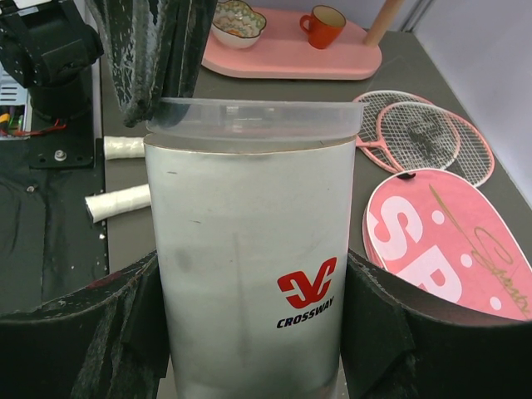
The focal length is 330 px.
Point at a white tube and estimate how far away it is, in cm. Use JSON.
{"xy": [105, 205], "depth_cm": 36.8}
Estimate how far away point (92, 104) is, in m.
0.450
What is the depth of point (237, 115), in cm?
7.1
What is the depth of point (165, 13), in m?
0.065
